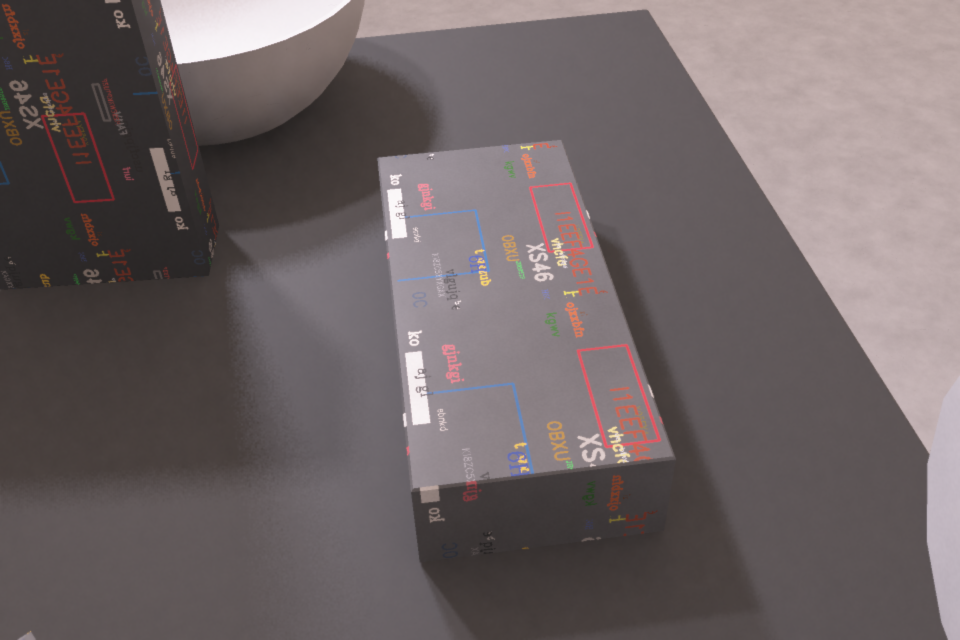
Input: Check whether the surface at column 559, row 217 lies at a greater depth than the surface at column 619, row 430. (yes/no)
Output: Yes
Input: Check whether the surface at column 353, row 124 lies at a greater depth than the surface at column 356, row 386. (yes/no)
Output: Yes
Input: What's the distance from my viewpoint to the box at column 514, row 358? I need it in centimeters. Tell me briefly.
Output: Somewhere near 35.0cm.
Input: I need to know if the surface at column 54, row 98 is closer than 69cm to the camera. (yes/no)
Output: Yes
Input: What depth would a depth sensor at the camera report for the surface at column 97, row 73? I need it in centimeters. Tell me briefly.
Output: Looks like 38.0cm.
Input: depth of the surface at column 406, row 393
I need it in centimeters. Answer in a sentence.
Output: The surface at column 406, row 393 sits about 33.9cm away.
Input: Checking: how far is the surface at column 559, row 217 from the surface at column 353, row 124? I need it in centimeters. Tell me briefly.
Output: About 18.1cm.
